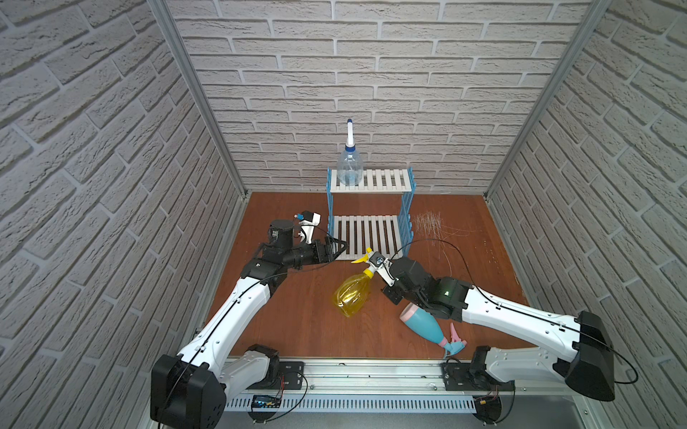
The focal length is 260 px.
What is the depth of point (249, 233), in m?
1.08
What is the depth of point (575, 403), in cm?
72.2
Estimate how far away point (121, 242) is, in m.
0.61
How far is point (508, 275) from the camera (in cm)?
97.4
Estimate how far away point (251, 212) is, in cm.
116.2
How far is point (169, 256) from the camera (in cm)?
77.5
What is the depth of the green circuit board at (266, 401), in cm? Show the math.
Endpoints: (251, 401), (280, 401)
Actual size ≈ 8.6 cm
Apparent size = 280 - 251 = 29 px
Distance from the camera = focal length × actual size / apparent size = 260 × 8.6 / 29 = 77.1 cm
